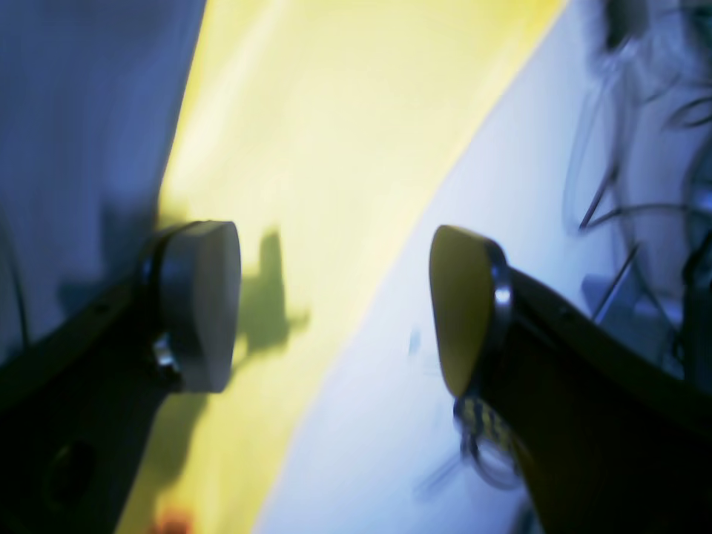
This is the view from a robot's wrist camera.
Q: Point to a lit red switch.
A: lit red switch not visible
Q: Locate any cloth and estimate the distance from the camera (cm).
A: (314, 149), 28.8 cm
